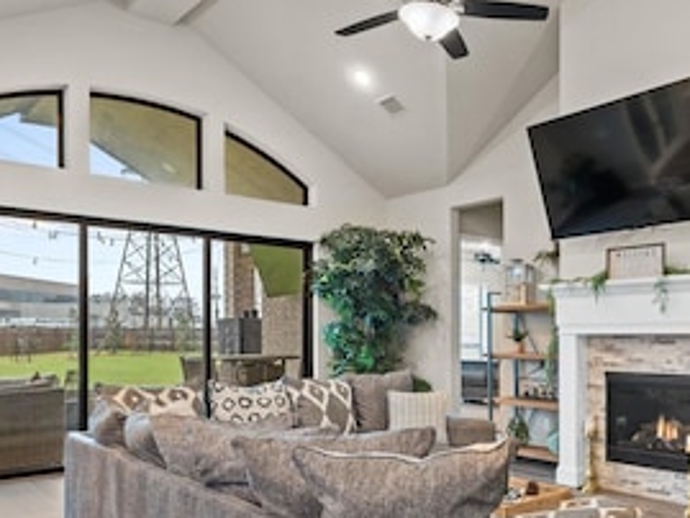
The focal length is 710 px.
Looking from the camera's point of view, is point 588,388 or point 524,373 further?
point 524,373

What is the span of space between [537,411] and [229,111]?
13.6 ft

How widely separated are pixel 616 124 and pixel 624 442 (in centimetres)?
227

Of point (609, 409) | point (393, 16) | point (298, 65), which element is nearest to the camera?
point (393, 16)

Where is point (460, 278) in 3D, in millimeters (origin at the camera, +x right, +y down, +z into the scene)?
(1272, 209, 7522)

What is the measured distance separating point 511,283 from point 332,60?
8.32ft

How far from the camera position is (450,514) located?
64.7 inches

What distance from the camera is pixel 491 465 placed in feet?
5.47

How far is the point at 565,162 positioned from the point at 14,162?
435 cm

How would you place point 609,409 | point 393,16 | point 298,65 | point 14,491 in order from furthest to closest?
point 298,65 → point 14,491 → point 609,409 → point 393,16

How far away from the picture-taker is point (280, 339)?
7984 mm

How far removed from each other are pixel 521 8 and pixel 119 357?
4804 mm

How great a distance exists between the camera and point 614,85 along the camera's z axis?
5.02 m

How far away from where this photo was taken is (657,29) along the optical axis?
474cm

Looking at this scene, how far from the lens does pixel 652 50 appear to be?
4755 millimetres

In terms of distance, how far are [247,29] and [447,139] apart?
2.00 meters

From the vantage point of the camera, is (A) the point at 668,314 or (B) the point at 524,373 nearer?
(A) the point at 668,314

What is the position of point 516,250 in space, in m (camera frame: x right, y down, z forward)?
(1.64, -0.09, 6.54)

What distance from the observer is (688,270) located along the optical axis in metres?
4.37

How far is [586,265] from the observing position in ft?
16.9

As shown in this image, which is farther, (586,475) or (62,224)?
(62,224)

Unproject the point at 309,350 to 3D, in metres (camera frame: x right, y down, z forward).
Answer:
(-0.31, 1.00, 7.89)

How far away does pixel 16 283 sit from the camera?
655 centimetres
